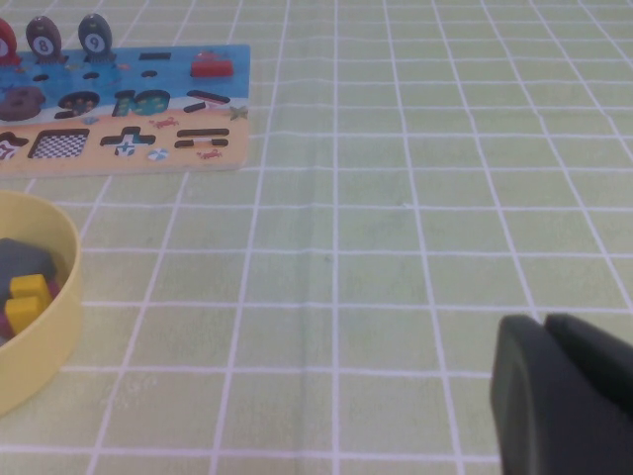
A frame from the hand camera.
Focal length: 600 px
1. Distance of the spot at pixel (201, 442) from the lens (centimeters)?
About 24.9 cm
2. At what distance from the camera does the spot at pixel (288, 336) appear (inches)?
About 11.4 in
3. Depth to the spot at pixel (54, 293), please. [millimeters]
About 290 mm
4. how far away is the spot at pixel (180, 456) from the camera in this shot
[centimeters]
About 24.4 cm
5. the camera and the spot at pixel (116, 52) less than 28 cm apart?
No
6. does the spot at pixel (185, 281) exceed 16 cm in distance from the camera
Yes
